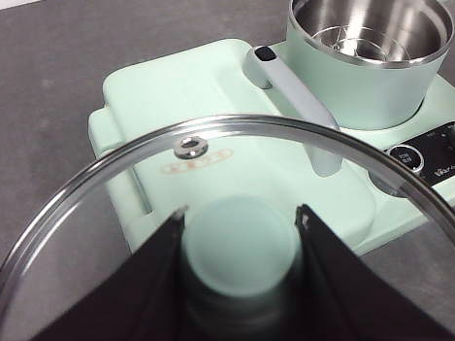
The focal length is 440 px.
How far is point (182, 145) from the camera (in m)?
0.185
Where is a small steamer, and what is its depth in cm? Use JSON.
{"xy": [365, 67], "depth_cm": 37.8}
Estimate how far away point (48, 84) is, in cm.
55.4
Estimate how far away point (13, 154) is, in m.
0.476
